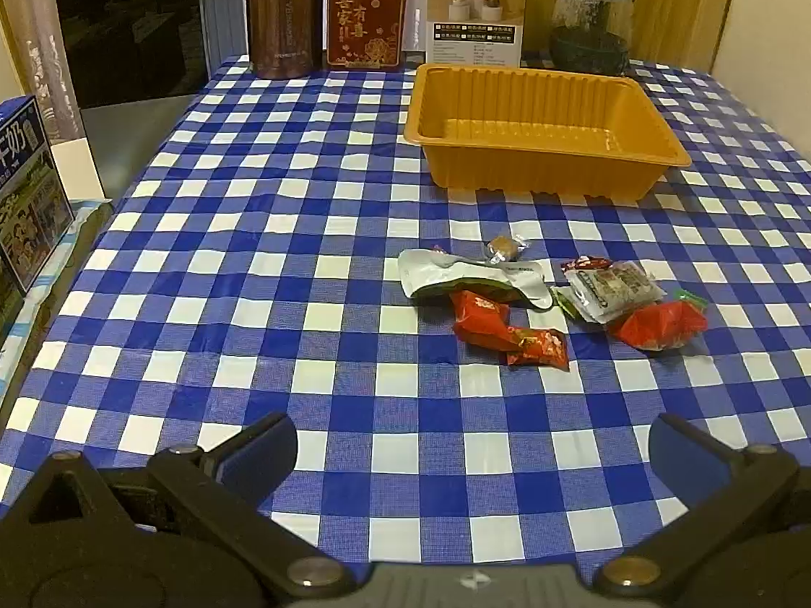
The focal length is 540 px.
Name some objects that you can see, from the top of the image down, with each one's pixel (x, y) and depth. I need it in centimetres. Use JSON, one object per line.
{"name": "orange plastic basket", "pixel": [515, 129], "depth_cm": 63.5}
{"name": "clear plastic snack packet", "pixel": [503, 248], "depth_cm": 45.3}
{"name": "white snack wrapper", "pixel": [420, 271], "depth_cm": 39.8}
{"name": "clear plastic snack packet", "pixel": [602, 295], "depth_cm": 37.7}
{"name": "red snack packet", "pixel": [481, 320], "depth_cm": 35.6}
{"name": "red snack packet", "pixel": [657, 326], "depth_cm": 35.8}
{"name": "red snack packet", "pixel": [548, 346], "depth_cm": 36.5}

